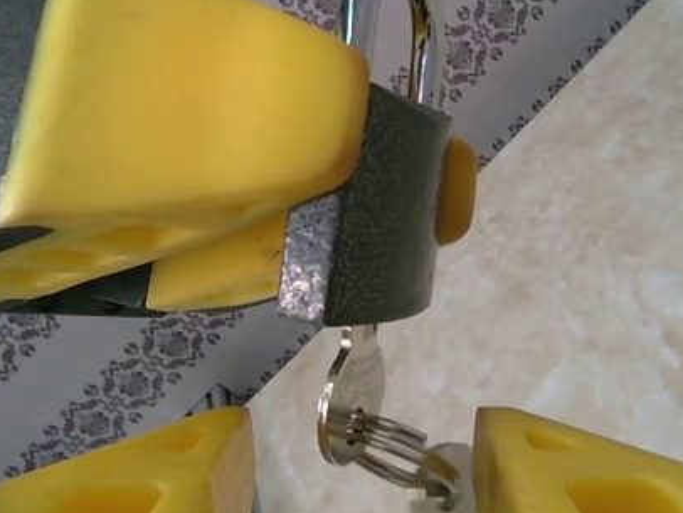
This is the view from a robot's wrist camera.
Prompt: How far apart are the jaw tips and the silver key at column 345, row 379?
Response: About 15 millimetres.

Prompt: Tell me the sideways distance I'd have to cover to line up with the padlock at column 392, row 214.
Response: Right 3 millimetres.

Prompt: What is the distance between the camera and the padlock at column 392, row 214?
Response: About 79 millimetres.

